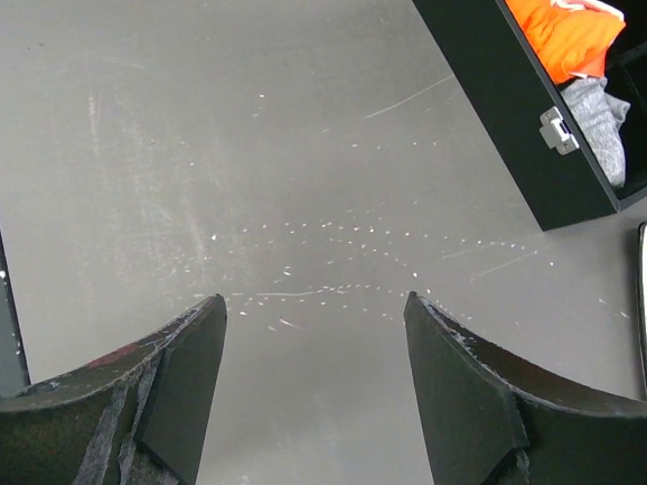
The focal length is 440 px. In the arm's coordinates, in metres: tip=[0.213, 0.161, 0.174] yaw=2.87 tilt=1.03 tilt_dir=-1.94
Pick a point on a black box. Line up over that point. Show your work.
Black box: pixel (509, 89)
Spot straight below the gripper: (277, 309)
Error right in the image ≈ 0.154 m
Error up in the image ≈ 0.154 m
Image right, in the arm's axes = (cos(yaw), sin(yaw)) = (cos(2.87), sin(2.87)) = (-0.963, 0.268)
Image up, in the arm's axes = (-sin(yaw), cos(yaw)) = (-0.268, -0.963)
Move = error right * image right + error up * image up = 0.154 * (-0.963, 0.268) + 0.154 * (-0.268, -0.963) = (-0.190, -0.107) m
Target = tip + move = (0.213, 0.161) + (-0.190, -0.107) = (0.023, 0.054) m
Length of the move = sqrt((-0.190)^2 + (-0.107)^2) = 0.218 m
Already lined up (within 0.02 m)? 0.218 >= 0.02, so no
